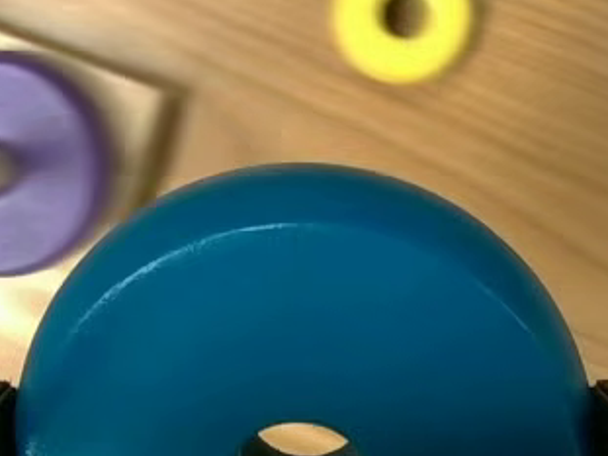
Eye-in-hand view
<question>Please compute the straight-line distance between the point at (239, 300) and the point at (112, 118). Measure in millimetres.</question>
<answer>197 mm</answer>
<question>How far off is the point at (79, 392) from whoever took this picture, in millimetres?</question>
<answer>84 mm</answer>
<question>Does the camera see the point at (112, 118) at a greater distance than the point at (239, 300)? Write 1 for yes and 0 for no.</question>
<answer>1</answer>
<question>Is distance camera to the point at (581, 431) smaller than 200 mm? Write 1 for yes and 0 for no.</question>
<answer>1</answer>
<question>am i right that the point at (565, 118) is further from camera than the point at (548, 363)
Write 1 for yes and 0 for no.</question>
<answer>1</answer>
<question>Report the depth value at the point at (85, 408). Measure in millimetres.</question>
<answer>85 mm</answer>
